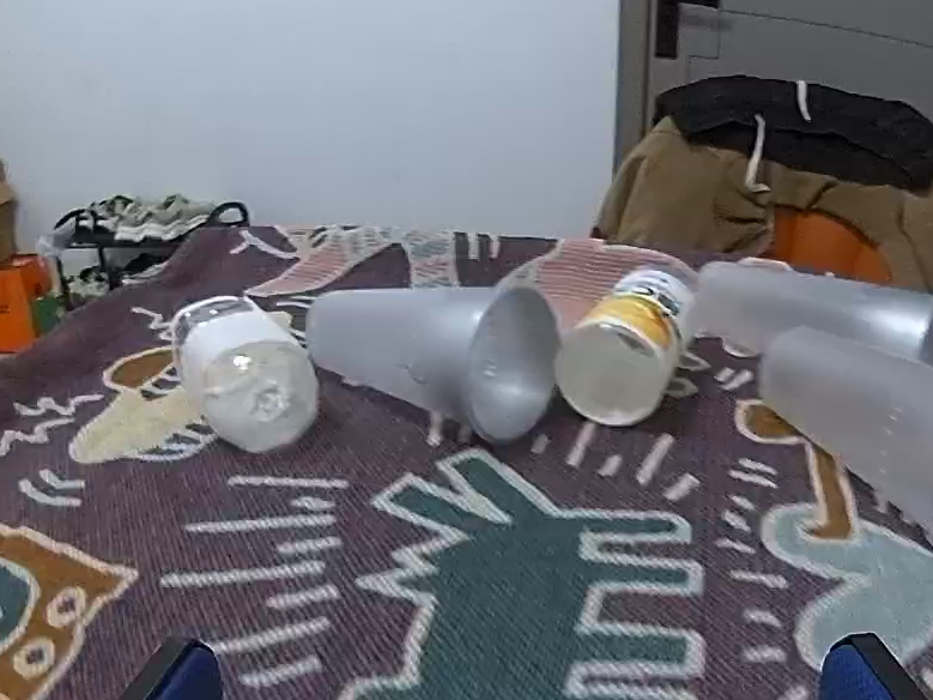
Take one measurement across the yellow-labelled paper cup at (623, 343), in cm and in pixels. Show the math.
Real span ≈ 6.2 cm
Endpoints: (576, 325), (679, 365)
Span in pixels = √((679 − 576)² + (365 − 325)²) = 110 px
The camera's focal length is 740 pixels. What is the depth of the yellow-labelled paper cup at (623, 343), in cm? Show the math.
Depth = focal length × real span ÷ span in pixels = 740 × 6.2 ÷ 110 = 41.7 cm
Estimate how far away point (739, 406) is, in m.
0.442
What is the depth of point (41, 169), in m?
2.005
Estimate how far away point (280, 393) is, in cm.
38.0
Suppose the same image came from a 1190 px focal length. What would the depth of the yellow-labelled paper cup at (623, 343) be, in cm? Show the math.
Depth = focal length × real span ÷ span in pixels = 1190 × 6.2 ÷ 110 = 67.1 cm
